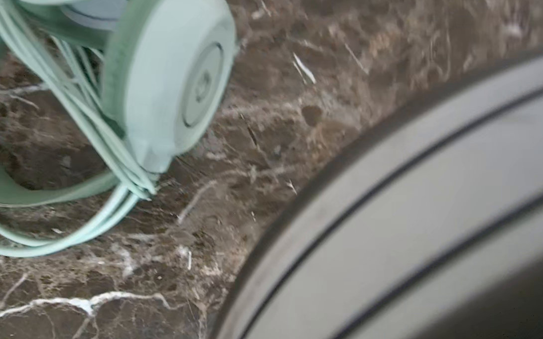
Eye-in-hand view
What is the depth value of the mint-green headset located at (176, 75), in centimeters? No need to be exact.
17 centimeters
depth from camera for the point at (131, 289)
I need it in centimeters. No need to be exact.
23 centimeters
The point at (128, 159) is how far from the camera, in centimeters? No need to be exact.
18 centimeters
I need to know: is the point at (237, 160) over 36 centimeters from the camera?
No
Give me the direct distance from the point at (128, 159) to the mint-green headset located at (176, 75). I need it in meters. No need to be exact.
0.05 meters
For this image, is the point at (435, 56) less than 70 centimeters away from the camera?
Yes
